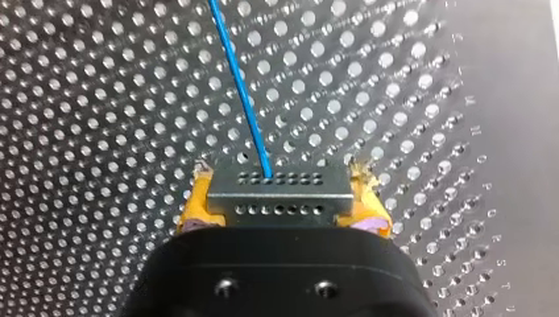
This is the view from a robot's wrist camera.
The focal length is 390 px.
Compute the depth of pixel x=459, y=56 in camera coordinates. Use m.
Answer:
I'd say 0.244 metres.
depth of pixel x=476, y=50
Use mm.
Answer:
Close to 240 millimetres.
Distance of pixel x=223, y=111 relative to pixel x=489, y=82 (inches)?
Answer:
It's about 7.2 inches.
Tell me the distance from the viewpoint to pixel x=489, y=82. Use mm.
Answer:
Its depth is about 244 millimetres.
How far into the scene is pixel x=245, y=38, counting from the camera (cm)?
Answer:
Somewhere near 27.6 centimetres.
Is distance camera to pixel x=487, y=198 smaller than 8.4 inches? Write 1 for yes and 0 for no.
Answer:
0
